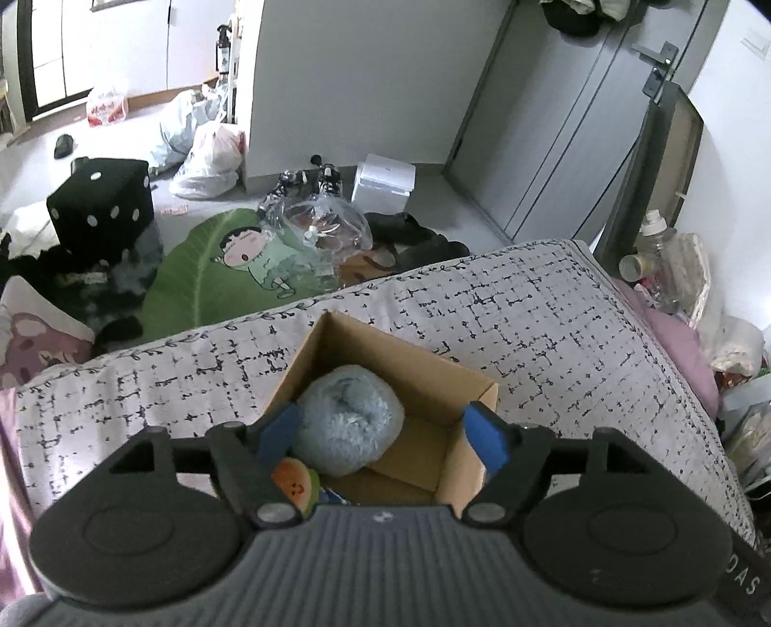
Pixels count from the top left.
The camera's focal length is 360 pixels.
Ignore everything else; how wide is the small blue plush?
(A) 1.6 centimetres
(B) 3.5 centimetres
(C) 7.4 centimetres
(C)

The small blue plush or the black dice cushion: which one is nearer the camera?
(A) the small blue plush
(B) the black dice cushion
(A)

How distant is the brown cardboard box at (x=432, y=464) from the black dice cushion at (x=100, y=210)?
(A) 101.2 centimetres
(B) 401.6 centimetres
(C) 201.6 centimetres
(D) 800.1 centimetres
(A)

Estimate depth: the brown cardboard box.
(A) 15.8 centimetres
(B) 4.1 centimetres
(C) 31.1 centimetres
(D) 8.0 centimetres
(C)

